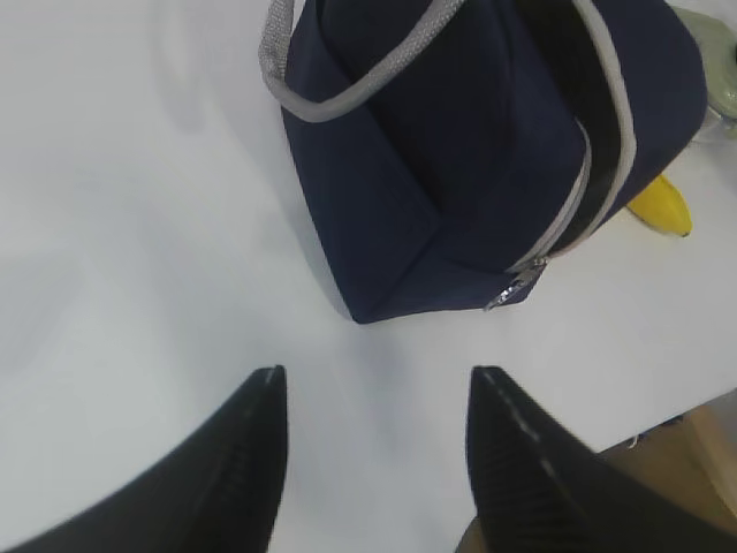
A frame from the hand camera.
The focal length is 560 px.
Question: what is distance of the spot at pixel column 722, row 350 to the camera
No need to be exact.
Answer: 46 centimeters

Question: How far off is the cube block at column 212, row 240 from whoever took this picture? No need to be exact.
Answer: not in frame

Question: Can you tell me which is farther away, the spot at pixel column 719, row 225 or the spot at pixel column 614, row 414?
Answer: the spot at pixel column 719, row 225

